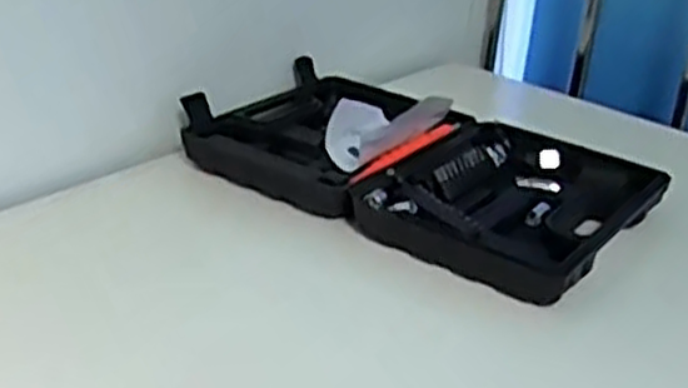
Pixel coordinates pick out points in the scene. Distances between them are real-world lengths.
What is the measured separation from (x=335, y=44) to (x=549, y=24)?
271 millimetres

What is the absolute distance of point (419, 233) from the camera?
644mm

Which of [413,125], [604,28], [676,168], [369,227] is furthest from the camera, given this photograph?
[604,28]

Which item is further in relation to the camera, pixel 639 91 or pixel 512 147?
pixel 639 91

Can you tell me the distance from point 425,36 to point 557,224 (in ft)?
1.810

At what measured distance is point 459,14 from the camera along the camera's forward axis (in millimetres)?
1118

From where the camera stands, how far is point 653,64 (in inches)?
40.50

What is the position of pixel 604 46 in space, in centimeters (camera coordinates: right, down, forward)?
(30.2, -17.0, 106.9)

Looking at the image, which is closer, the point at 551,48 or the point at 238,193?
the point at 238,193

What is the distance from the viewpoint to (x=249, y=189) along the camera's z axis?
0.720 m

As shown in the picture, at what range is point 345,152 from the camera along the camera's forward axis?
2.510ft

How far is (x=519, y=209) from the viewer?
705 mm

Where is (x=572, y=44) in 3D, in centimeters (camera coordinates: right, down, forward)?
(27.3, -17.9, 110.4)

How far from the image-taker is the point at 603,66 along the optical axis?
1.078 m

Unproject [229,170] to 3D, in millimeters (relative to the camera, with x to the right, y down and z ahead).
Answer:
(-90, -18, 729)

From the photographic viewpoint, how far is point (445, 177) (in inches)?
28.14

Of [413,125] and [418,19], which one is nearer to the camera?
[413,125]

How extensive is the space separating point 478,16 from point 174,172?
0.524m

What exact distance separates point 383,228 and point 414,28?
0.545 meters

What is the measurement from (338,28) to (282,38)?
0.293 meters

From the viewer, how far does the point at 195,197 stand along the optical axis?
71.3cm

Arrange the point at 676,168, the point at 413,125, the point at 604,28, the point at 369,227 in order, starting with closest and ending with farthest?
the point at 369,227, the point at 413,125, the point at 676,168, the point at 604,28

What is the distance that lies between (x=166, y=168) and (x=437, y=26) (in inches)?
20.25
